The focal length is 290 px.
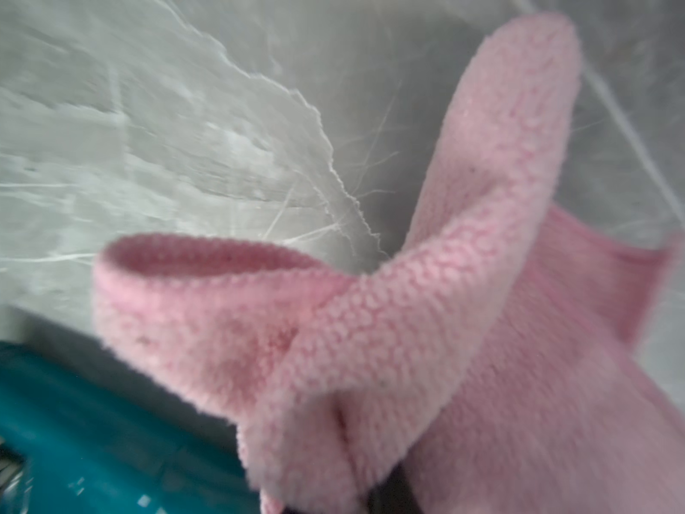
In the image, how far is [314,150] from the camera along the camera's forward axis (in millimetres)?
138

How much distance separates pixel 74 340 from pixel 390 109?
0.705 feet

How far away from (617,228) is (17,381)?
32.1 centimetres

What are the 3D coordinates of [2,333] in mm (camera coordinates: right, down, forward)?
(-204, 42, 173)

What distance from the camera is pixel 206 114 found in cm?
13.8

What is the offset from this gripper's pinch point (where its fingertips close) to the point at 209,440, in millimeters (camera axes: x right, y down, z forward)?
(-82, 57, 82)

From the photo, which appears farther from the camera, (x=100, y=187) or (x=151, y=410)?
(x=151, y=410)

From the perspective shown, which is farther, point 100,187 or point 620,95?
point 100,187

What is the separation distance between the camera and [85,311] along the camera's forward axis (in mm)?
166

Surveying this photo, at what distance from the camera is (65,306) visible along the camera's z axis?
0.166 m

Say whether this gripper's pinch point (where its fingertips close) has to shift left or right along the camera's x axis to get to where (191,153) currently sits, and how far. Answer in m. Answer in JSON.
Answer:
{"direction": "left", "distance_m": 0.076}

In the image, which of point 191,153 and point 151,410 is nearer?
point 191,153

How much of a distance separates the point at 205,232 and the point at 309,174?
63mm

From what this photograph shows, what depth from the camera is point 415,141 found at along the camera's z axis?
134mm

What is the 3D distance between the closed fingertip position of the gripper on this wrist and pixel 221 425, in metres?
0.117

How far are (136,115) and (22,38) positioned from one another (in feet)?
0.206

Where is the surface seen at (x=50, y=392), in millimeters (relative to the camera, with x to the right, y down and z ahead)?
(-165, 71, 163)

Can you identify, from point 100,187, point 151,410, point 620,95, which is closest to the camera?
point 620,95

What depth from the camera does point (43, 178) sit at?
0.495 feet

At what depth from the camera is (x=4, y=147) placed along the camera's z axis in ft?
0.488

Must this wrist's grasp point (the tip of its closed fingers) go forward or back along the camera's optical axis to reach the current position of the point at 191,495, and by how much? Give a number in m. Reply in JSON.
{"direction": "forward", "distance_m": 0.058}

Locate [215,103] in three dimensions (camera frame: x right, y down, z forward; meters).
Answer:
(-0.061, -0.069, 0.137)

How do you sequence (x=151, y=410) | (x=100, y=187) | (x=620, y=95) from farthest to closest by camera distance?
(x=151, y=410) > (x=100, y=187) > (x=620, y=95)

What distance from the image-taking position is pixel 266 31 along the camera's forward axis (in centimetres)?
12.9

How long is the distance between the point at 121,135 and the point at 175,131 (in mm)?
29

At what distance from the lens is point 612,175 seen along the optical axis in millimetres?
131

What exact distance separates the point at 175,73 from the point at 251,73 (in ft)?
0.123
